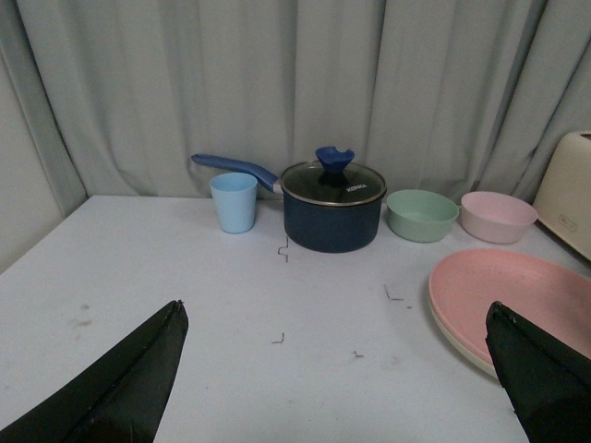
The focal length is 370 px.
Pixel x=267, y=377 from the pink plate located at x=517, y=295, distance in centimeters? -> about 34.6 cm
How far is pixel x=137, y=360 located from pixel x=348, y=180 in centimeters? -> about 52.1 cm
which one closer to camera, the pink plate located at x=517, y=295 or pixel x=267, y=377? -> pixel x=267, y=377
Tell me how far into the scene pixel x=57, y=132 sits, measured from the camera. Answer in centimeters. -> about 62.7 cm
